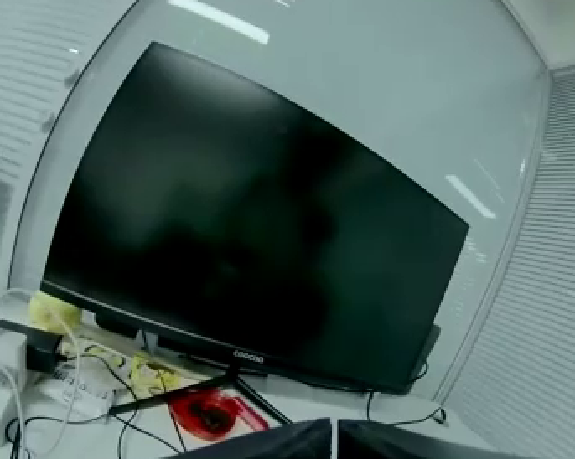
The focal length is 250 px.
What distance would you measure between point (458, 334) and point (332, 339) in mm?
639

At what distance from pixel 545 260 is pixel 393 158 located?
0.65 meters

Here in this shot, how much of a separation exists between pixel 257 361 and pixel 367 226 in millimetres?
262

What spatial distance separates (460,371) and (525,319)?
30.0 cm

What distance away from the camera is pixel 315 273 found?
35.8 centimetres

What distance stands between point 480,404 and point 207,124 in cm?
102.2

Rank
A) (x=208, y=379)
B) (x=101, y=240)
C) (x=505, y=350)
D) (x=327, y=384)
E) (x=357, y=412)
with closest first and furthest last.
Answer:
(x=101, y=240) → (x=208, y=379) → (x=357, y=412) → (x=327, y=384) → (x=505, y=350)

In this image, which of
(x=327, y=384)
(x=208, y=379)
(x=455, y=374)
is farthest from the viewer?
(x=455, y=374)

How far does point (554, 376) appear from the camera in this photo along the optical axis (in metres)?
0.40

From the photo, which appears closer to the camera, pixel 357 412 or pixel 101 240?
pixel 101 240

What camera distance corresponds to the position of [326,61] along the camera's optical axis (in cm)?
55.8

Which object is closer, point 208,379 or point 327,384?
point 208,379

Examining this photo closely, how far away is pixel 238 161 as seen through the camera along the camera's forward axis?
0.34 m

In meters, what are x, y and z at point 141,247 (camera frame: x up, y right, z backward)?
(-0.015, -0.185, -0.312)

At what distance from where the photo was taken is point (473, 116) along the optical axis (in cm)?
68.8

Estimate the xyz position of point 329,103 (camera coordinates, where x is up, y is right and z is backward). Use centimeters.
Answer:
(28.7, 8.5, -56.2)

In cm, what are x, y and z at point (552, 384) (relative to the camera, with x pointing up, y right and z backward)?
(-39.5, 74.8, -38.8)

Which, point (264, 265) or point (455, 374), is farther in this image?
point (455, 374)

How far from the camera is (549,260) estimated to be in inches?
23.03

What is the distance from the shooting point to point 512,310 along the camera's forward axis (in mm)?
624

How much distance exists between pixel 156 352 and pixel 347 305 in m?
0.35

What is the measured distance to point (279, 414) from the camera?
1.108ft

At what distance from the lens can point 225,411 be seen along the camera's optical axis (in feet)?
1.00
